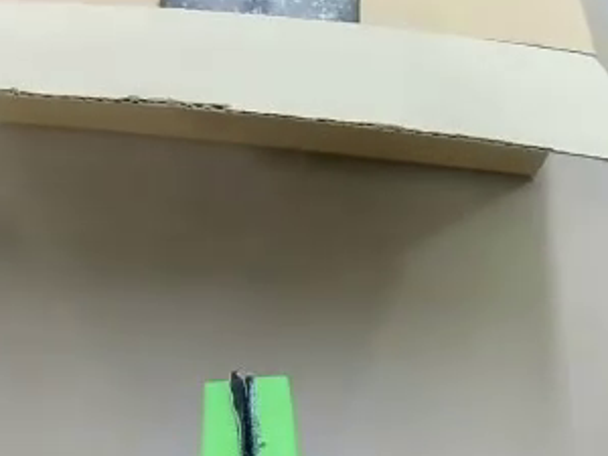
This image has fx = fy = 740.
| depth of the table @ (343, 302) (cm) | 39 |
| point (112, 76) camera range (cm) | 25 |
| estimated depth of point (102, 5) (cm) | 35 |
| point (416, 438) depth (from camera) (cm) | 36 |
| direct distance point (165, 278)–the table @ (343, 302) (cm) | 10 |
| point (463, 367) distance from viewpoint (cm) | 38 |
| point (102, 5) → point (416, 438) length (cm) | 27 |
